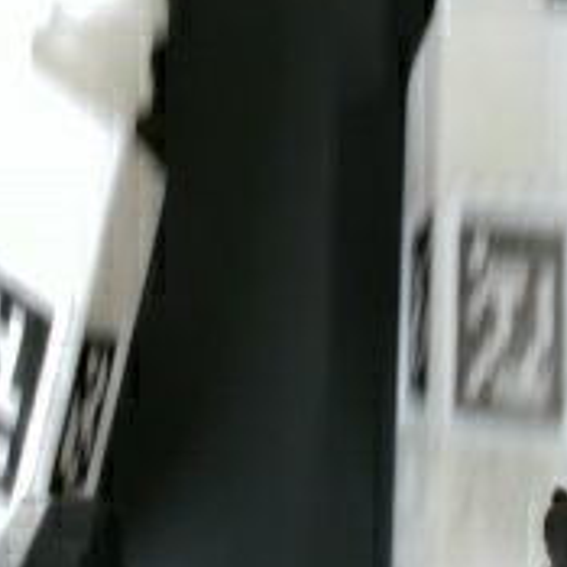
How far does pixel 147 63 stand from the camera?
107mm

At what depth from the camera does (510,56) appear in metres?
0.089

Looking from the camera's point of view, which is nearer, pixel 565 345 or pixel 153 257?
pixel 565 345

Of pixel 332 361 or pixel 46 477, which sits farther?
pixel 332 361

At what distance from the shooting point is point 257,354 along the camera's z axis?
12.0 centimetres

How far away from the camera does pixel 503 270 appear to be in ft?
0.290

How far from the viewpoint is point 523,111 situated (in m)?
0.089

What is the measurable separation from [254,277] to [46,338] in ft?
0.149

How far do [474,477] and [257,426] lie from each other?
0.165 feet

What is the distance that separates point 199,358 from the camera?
0.394ft

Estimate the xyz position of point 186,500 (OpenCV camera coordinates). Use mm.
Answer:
(-22, 28, 120)

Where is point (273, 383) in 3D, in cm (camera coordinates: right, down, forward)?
(-0.2, 1.3, 12.0)

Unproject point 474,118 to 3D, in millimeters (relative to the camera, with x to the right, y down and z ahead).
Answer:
(34, -16, 89)

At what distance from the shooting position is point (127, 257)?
10.6 centimetres

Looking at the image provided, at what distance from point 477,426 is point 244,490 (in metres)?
0.055

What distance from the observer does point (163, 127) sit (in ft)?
0.396

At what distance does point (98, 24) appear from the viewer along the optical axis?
0.096 metres

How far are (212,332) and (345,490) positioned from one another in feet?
0.122

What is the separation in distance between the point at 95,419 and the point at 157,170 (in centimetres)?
3.3

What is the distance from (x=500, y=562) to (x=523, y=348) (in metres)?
0.021

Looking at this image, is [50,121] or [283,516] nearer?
[50,121]
